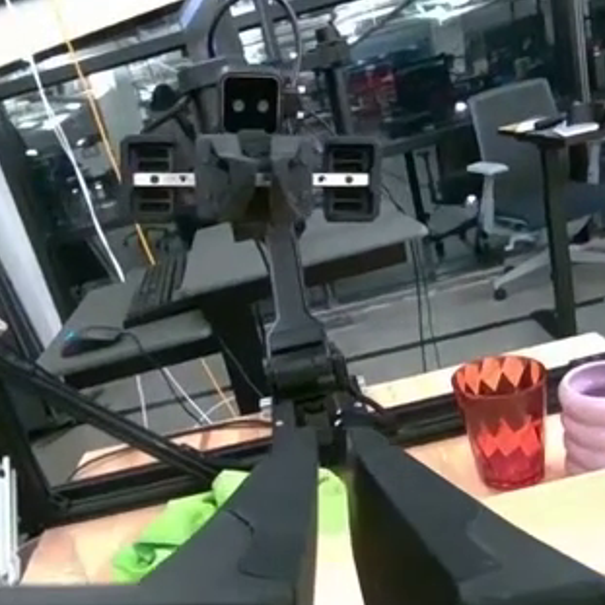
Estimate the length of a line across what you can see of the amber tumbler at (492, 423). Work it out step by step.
Real size ≈ 7.3 cm
Edge pixels: (465, 423), (543, 423)
Size in pixels = 543 - 465 = 78 px
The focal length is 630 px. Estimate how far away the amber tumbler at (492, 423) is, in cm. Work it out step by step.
Depth = focal length × real size / size in pixels = 630 × 7.3 / 78 = 59.0 cm
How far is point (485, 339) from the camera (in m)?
3.087
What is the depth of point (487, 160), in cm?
344.6
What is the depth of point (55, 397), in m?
0.742
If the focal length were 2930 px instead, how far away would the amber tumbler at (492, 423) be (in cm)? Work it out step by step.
Depth = focal length × real size / size in pixels = 2930 × 7.3 / 78 = 274.2 cm
